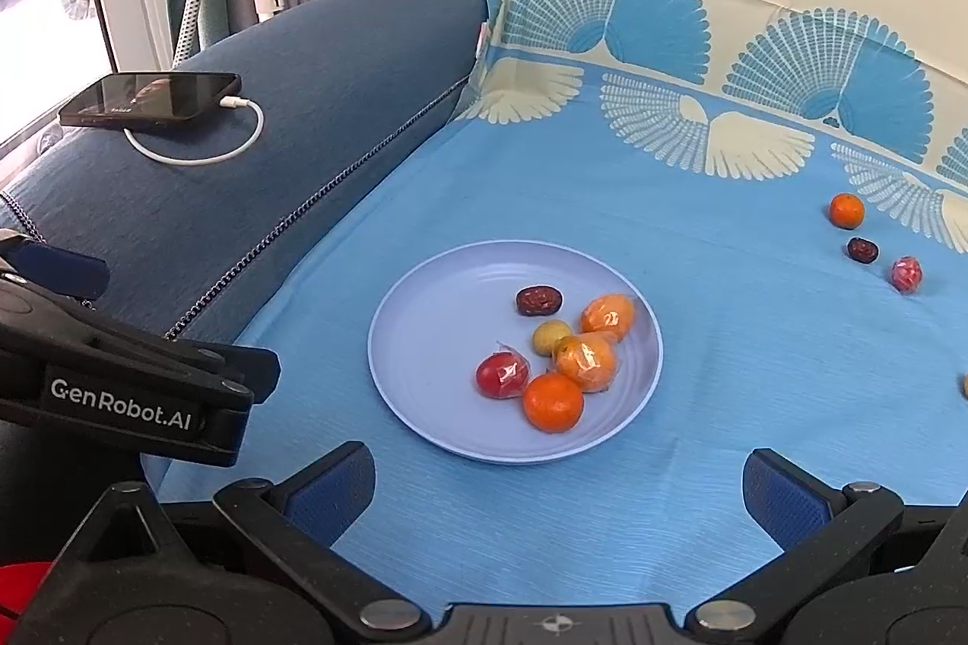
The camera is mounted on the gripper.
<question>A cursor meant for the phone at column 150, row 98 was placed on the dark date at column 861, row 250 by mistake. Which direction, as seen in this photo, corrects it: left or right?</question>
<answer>left</answer>
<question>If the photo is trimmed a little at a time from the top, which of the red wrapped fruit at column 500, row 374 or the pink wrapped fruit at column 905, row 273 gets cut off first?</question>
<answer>the pink wrapped fruit</answer>
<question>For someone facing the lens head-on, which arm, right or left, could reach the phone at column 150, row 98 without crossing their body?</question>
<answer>right</answer>
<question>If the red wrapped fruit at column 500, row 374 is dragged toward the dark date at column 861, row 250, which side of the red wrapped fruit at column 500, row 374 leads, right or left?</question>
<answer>right</answer>
